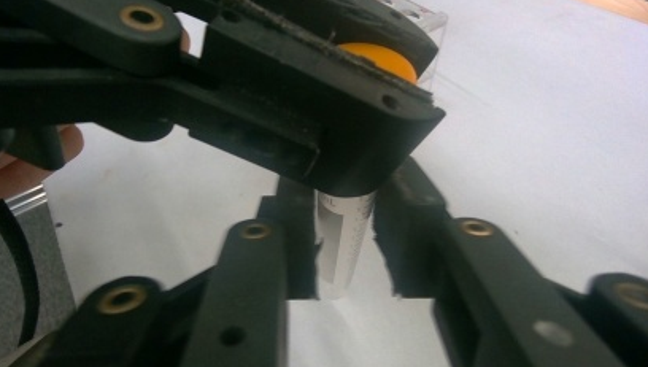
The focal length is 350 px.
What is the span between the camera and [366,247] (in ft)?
0.626

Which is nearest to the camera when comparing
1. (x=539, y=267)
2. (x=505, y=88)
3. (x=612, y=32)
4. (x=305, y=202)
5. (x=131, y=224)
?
(x=305, y=202)

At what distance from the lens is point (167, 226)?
0.201 meters

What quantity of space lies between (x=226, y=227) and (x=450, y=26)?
0.921ft

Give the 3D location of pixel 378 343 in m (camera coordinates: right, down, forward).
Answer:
(0.025, 0.074, 0.160)

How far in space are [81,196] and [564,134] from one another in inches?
12.74

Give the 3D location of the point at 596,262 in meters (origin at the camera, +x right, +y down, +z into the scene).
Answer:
(0.143, 0.042, 0.181)

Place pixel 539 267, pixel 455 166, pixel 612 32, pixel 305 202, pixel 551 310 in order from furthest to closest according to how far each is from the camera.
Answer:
pixel 612 32
pixel 455 166
pixel 539 267
pixel 305 202
pixel 551 310

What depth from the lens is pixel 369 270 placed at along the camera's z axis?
0.182 meters

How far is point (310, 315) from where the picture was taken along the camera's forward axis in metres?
0.168

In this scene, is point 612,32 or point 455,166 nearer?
point 455,166

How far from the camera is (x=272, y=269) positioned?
6.2cm

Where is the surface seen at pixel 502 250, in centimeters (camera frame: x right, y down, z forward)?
(3.5, 1.3, 6.8)

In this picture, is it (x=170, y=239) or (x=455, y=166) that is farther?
(x=455, y=166)

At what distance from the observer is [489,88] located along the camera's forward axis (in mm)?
270

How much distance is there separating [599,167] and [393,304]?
16.5 cm

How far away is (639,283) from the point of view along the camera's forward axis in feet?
0.204

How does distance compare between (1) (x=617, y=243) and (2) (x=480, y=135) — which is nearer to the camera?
(1) (x=617, y=243)

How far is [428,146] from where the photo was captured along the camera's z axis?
234 millimetres

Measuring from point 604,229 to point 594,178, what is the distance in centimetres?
3.8

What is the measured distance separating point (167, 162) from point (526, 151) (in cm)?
24.0

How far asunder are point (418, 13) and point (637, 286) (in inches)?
7.32

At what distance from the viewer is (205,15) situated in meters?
0.091
